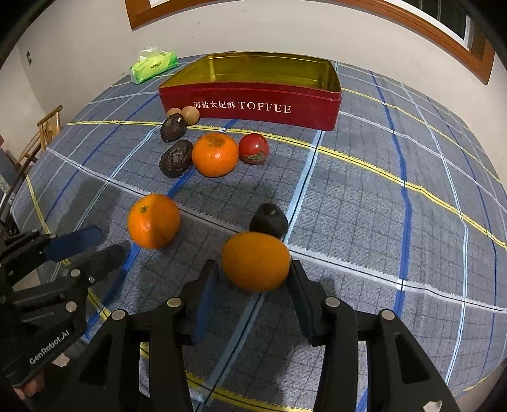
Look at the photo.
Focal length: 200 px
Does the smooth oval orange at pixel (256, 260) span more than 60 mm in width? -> No
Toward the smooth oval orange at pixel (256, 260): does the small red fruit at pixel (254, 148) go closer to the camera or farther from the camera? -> closer
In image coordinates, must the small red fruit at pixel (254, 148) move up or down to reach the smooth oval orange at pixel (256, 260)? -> down
